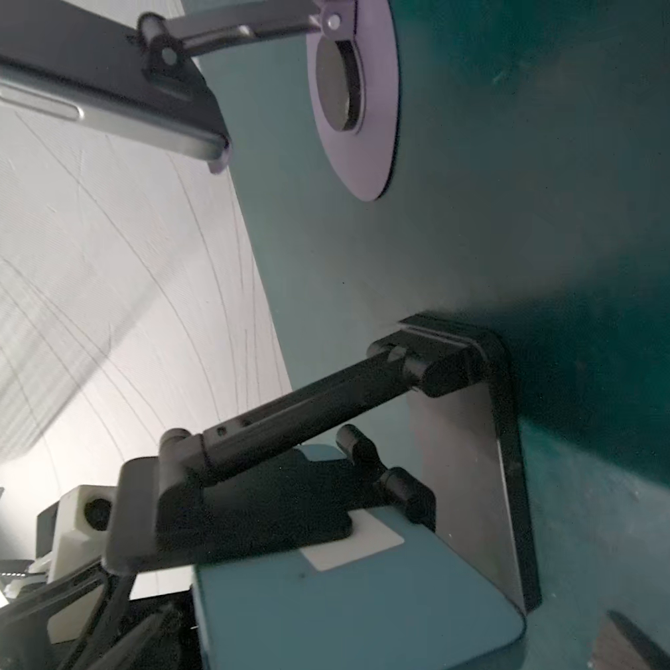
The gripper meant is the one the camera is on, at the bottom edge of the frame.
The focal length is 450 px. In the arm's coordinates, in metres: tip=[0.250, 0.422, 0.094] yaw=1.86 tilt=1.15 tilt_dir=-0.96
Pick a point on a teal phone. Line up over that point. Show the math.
Teal phone: at (357, 631)
Spot straight below the gripper: (637, 497)
Gap right in the picture ≈ -0.004 m
Gap up in the picture ≈ -0.004 m
Picture right, in the arm's axes = (cos(yaw), sin(yaw)) = (cos(1.86), sin(1.86)) = (-0.285, 0.958)
Picture up, in the arm's axes = (-sin(yaw), cos(yaw)) = (-0.958, -0.285)
Move = gap right × picture right + gap up × picture up = -0.004 × (-0.285, 0.958) + (-0.004) × (-0.958, -0.285) = (0.005, -0.003) m
Target = tip + move = (0.250, 0.422) + (0.005, -0.003) = (0.255, 0.419) m
Distance to move = √(0.005² + (-0.003)²) = 0.006 m
Lined up before the move (within 0.02 m)? 0.006 < 0.02, so yes
